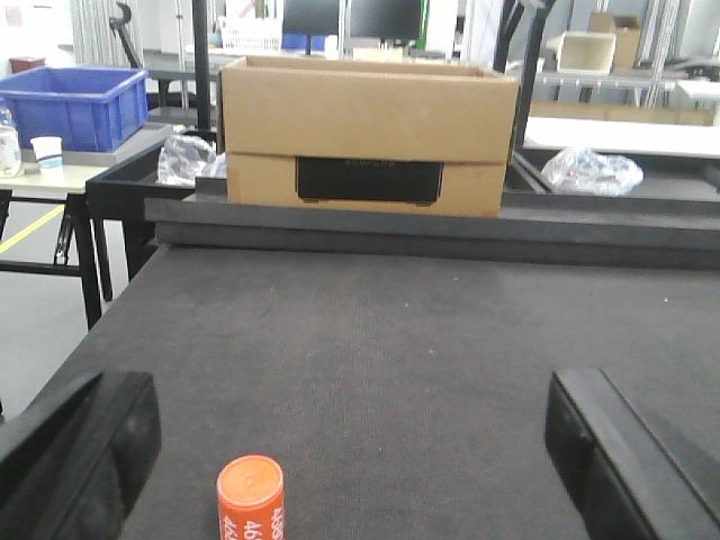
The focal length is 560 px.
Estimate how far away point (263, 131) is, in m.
0.91
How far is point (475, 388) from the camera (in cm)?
60.6
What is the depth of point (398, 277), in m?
0.82
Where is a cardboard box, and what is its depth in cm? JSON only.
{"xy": [367, 134], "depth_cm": 92.7}
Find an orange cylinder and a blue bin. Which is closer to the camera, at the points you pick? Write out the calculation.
Orange cylinder: at (250, 503), depth ≈ 38.9 cm
Blue bin: at (74, 102), depth ≈ 153.2 cm
Depths: 38.9 < 153.2
Closer: orange cylinder
